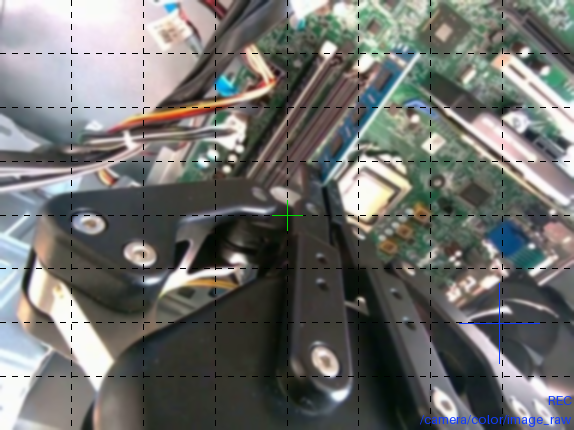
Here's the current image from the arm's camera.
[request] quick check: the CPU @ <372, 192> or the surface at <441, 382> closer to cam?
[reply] surface at <441, 382>
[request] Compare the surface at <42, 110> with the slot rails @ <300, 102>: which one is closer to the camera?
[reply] slot rails @ <300, 102>
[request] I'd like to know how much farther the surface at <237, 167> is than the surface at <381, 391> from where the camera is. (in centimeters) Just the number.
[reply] 17.1
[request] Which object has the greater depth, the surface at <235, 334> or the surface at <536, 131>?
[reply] surface at <536, 131>
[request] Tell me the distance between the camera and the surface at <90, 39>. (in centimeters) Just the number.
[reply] 22.6
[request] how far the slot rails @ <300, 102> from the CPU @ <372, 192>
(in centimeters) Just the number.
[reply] 8.4
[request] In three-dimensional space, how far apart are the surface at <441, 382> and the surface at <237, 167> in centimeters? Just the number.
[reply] 19.5
